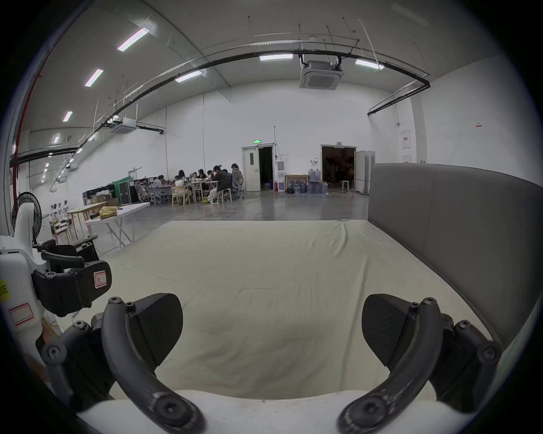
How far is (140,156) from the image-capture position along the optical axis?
711.9 cm

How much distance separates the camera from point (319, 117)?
19.568ft

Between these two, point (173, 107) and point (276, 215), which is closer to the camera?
point (276, 215)

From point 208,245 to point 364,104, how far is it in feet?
27.907

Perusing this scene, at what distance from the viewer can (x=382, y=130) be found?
567.2 centimetres

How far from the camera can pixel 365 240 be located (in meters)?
0.916

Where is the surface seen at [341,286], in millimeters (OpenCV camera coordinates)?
(272, 269, 548)

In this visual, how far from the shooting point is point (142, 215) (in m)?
4.013

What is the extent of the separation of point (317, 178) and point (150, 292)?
659.7 centimetres

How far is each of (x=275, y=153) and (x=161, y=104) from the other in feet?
22.399

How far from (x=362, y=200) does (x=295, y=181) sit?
109.44 inches

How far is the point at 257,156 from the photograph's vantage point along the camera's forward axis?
6795mm

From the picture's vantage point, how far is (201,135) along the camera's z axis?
6.628 metres

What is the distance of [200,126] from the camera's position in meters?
6.507

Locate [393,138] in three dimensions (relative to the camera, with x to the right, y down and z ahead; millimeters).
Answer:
(5903, -3805, 5671)

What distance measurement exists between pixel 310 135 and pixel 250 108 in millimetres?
2961

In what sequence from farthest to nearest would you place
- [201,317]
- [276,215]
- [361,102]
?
[361,102] > [276,215] > [201,317]

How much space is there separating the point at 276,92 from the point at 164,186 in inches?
243.61

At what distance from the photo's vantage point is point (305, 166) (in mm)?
6601

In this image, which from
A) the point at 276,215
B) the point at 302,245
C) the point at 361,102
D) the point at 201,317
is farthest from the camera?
the point at 361,102

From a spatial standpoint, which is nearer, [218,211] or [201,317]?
[201,317]

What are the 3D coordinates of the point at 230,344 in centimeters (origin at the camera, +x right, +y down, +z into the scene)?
(-11.2, 34.8, 34.2)
